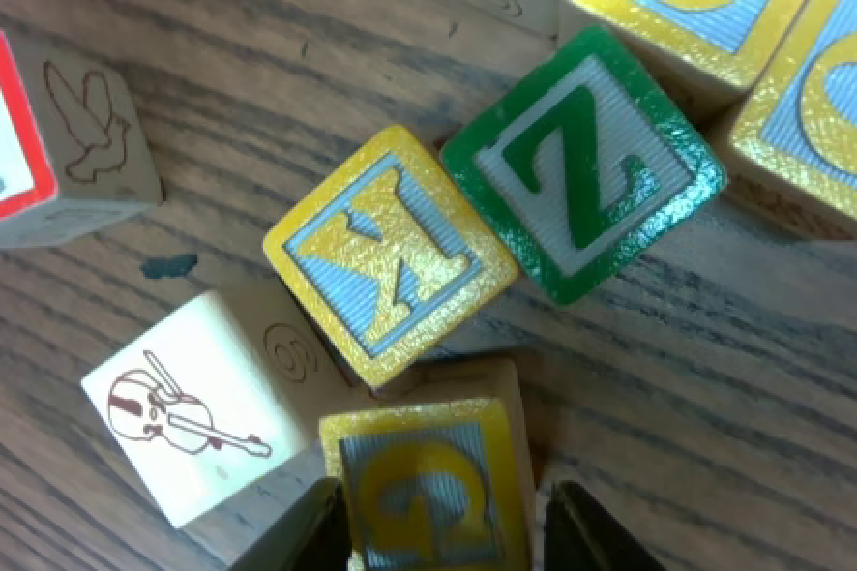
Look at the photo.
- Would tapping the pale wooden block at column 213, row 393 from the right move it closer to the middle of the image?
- No
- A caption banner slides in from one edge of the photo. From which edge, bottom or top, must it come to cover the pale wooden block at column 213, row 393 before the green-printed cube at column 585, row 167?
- Bottom
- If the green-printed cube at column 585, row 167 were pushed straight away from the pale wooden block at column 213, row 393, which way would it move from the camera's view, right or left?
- Right
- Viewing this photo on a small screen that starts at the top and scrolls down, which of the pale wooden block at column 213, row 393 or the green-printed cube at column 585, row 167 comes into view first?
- The green-printed cube
